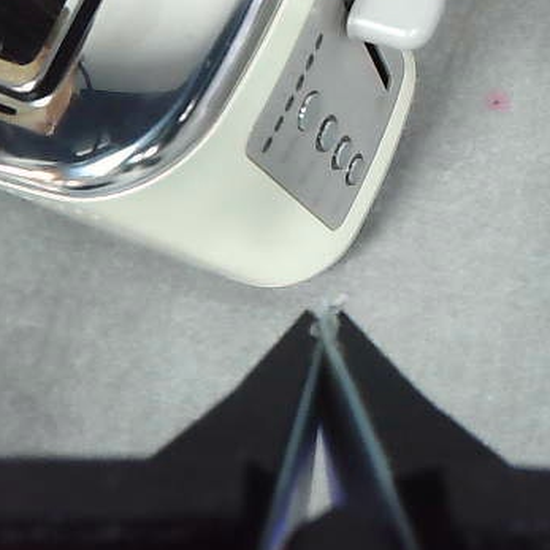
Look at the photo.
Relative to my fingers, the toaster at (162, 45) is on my left.
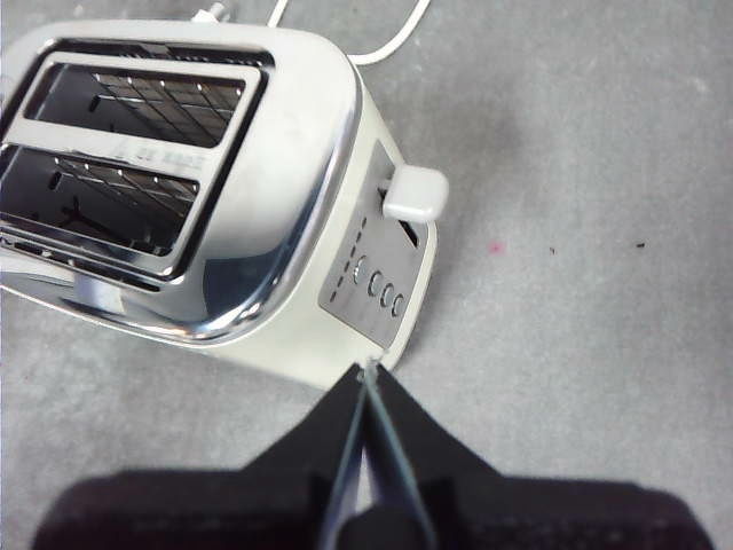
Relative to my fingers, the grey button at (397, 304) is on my right.
